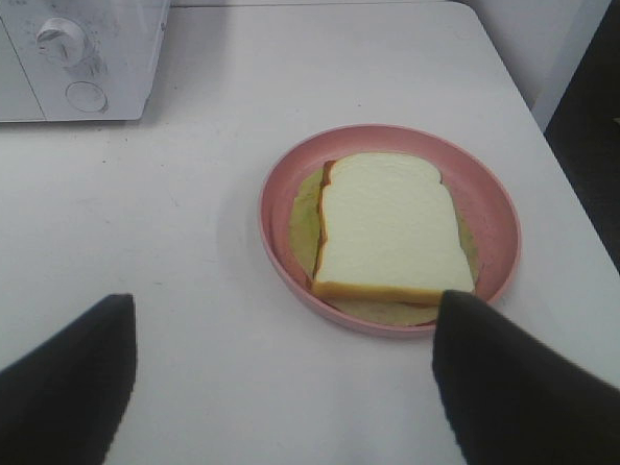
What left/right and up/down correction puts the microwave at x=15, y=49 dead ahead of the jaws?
23 centimeters left, 3 centimeters up.
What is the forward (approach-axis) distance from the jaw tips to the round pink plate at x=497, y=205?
30 centimeters.
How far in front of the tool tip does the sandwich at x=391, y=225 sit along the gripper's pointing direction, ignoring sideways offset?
25 centimeters.
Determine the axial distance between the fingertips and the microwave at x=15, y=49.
37 centimeters.
